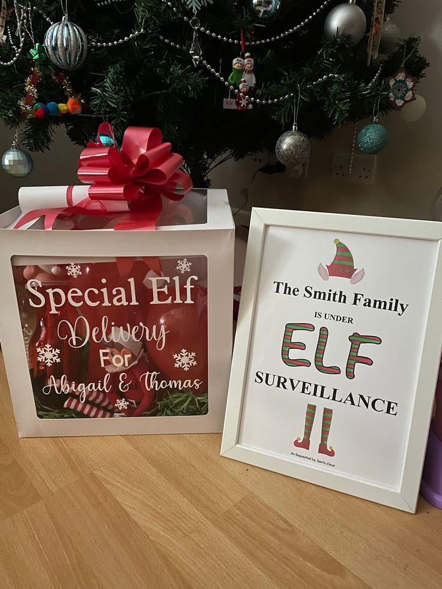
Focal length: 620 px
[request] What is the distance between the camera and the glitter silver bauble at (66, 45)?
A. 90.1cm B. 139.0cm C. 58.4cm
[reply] A
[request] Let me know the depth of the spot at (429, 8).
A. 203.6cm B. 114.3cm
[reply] B
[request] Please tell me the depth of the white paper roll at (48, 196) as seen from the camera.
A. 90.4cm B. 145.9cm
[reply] A
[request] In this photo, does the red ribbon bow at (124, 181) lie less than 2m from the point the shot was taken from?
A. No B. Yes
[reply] B
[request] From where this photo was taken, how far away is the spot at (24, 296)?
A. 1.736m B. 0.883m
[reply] B
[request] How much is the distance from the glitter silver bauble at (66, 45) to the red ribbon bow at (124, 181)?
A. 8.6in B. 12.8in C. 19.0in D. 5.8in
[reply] A
